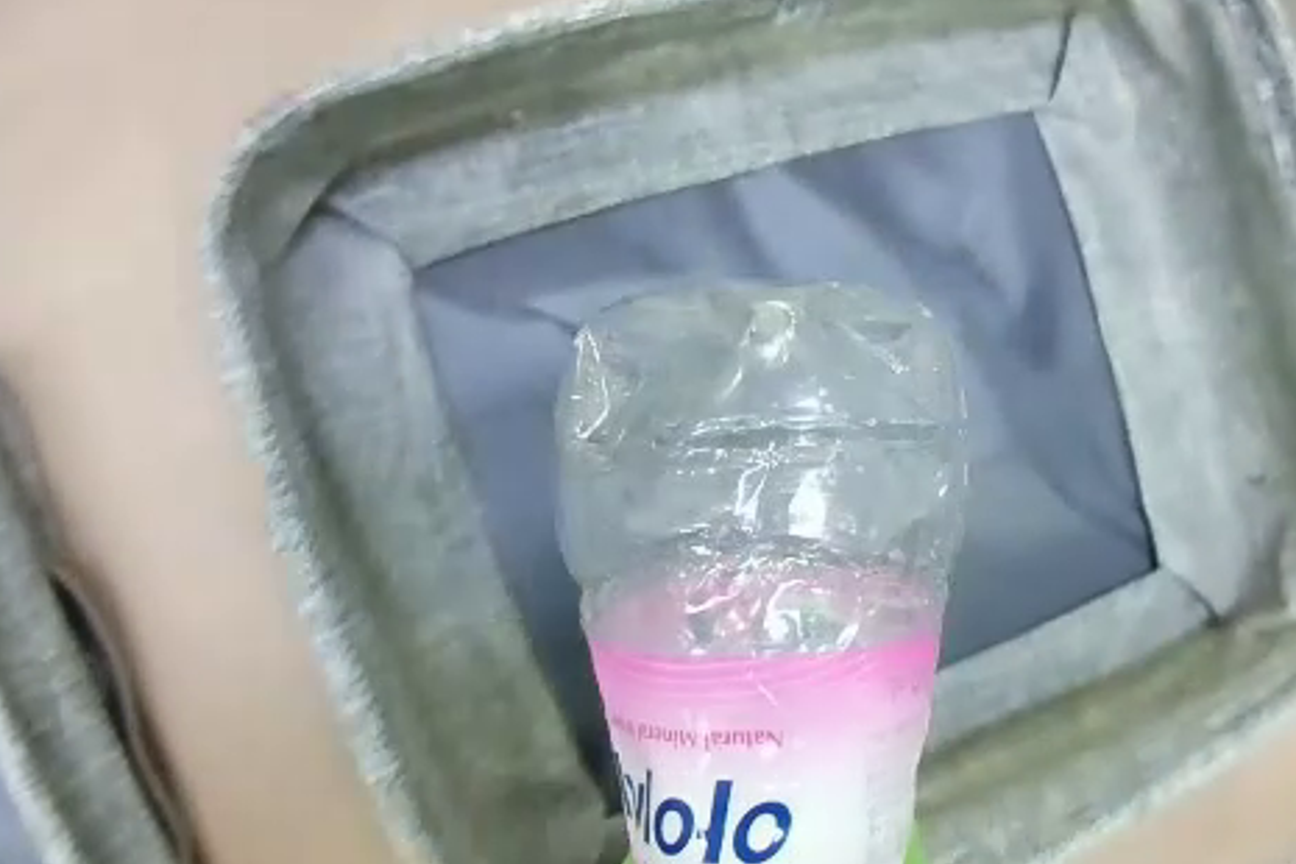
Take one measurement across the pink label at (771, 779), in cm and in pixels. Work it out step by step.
Physical span ≈ 3.2 cm
Edges: (624, 785), (913, 775)
Span in the image = √((913 − 624)² + (785 − 775)²) = 289 px
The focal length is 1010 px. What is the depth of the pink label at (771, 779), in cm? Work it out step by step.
Distance = focal length × physical span ÷ span in the image = 1010 × 3.2 ÷ 289 = 11.2 cm
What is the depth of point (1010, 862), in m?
0.24
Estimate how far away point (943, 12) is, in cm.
24.3
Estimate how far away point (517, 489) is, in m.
0.27
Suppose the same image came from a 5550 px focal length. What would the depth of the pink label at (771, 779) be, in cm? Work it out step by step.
Distance = focal length × physical span ÷ span in the image = 5550 × 3.2 ÷ 289 = 61.5 cm
